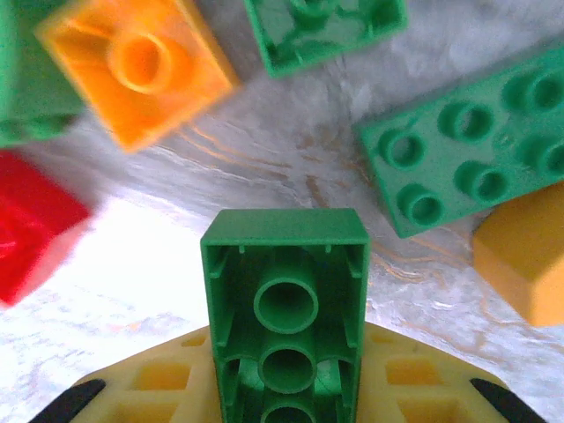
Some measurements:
Prompt: Camera-to-pixel (495, 33) range?
Response: approximately 92 millimetres

Prompt: For pixel (225, 53) and pixel (6, 330), whose distance to the camera is larger?
Response: pixel (6, 330)

Prompt: the depth at pixel (171, 43)?
Response: approximately 82 millimetres

Prompt: How far away from the viewer does pixel (387, 274) sit?
Response: approximately 117 millimetres

Prompt: Please determine how far apart pixel (45, 261) and pixel (171, 43) are.
Response: approximately 73 millimetres

Prompt: From the camera, how far is pixel (45, 261)?
Response: approximately 101 millimetres

Prompt: camera to pixel (83, 40) distance pls
Response: approximately 82 millimetres

Prompt: What's the as-the-crow-flies distance from pixel (387, 274) to pixel (225, 53)?
Response: approximately 86 millimetres

